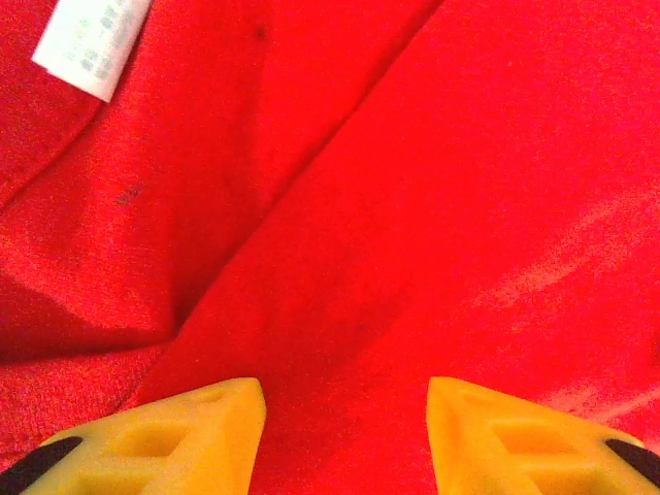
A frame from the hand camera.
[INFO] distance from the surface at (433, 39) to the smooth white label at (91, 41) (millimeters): 69
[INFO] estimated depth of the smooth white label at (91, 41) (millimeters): 72
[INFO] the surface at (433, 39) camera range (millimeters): 90
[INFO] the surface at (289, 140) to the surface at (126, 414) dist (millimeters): 61
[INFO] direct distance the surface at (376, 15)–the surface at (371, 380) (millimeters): 82
